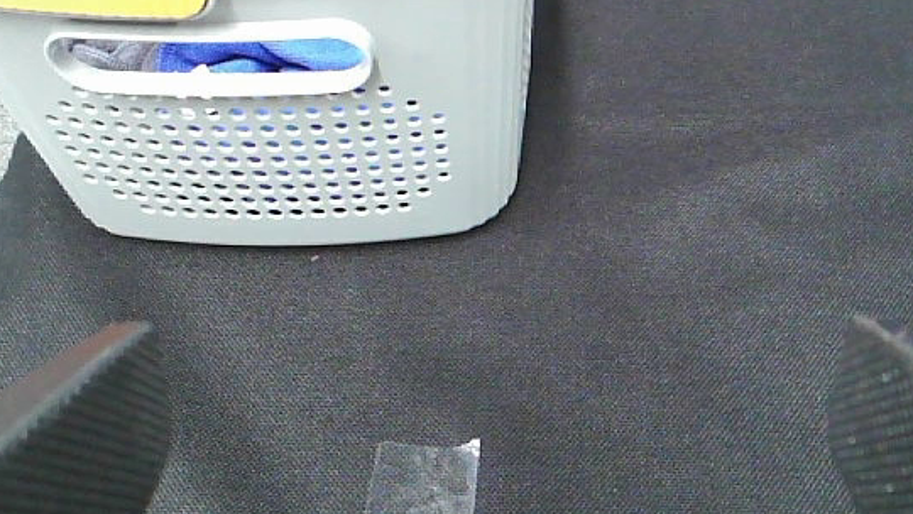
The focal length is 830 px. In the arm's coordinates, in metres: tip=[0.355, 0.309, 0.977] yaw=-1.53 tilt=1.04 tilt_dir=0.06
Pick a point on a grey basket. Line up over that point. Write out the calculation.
Grey basket: at (455, 80)
Going straight down, the gripper lands: below the image
Gap right in the image ~ -0.018 m
Gap up in the image ~ 0.185 m
Image right, in the arm's axes = (cos(yaw), sin(yaw)) = (cos(-1.53), sin(-1.53)) = (0.041, -0.999)
Image up, in the arm's axes = (-sin(yaw), cos(yaw)) = (0.999, 0.041)
Move = gap right * image right + gap up * image up = -0.018 * (0.041, -0.999) + 0.185 * (0.999, 0.041) = (0.184, 0.026) m
Target = tip + move = (0.355, 0.309) + (0.184, 0.026) = (0.539, 0.335) m
Distance to move = sqrt(0.184**2 + 0.026**2) = 0.186 m
Already lined up (within 0.02 m)? 0.186 >= 0.02, so no
